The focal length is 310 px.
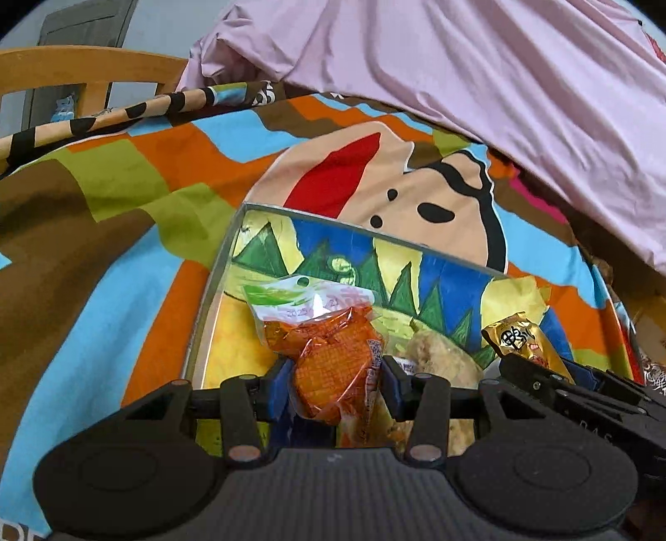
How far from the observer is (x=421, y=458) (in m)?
0.057

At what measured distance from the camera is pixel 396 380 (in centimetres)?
11.0

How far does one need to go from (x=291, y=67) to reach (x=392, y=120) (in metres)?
0.273

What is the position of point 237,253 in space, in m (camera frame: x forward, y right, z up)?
(0.236, -0.079, 0.028)

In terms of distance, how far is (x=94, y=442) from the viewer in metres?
0.050

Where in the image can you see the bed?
(104,266)

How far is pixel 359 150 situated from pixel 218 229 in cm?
18.9

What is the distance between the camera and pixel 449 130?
0.440 metres

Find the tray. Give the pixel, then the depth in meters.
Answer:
[217, 266], 0.193 meters

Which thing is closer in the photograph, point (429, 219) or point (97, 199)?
point (97, 199)

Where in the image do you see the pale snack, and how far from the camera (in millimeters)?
(441, 354), 182 millimeters

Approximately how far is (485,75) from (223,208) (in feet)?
1.748

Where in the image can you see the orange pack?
(333,375)

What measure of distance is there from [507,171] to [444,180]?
0.547 ft

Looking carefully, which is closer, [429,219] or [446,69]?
[429,219]

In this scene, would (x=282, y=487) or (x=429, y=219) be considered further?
(x=429, y=219)

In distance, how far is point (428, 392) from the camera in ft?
0.288

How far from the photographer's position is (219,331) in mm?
187

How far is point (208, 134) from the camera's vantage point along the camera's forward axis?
272mm

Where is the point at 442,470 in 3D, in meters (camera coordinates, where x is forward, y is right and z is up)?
(0.055, 0.023, -0.039)

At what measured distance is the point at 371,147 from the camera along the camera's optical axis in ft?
1.109

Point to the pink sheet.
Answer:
(500,83)
